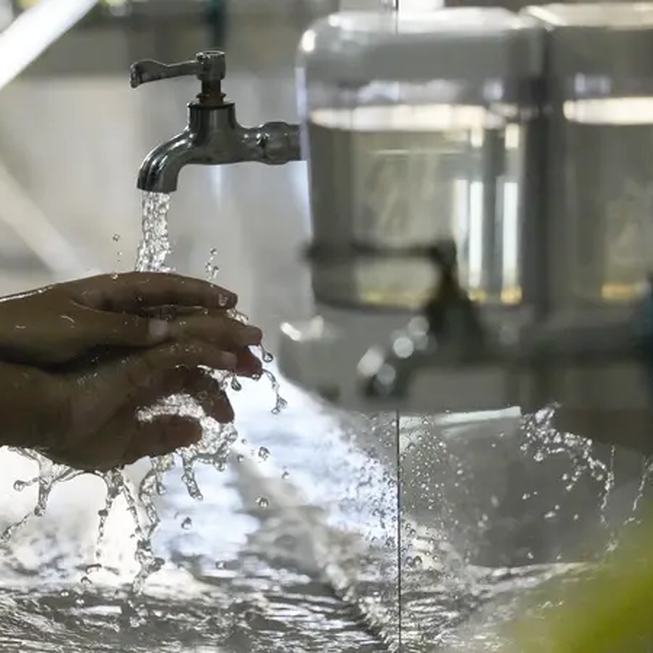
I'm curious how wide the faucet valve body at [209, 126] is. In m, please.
around 0.098 m
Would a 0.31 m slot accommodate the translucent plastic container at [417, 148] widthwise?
yep
